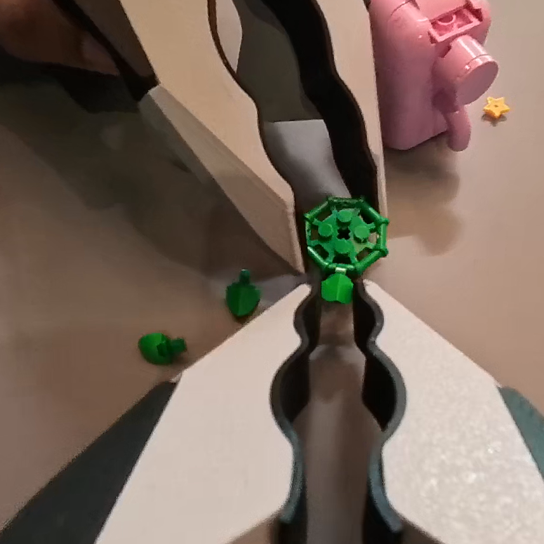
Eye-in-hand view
**Question:** Is the distance from the camera to the spot at (179, 505) greater than the distance to the spot at (340, 57)? Write 1 for yes and 0 for no.
**Answer:** 0

**Question:** Could you work out the distance between the leaf near (336, 289) and the spot at (372, 117)?
**Answer:** Around 0.054 meters.

**Question:** Quick one: the leaf near (336, 289) or the spot at (521, 141), which is farther out from the camera?
**Answer:** Probably the spot at (521, 141).

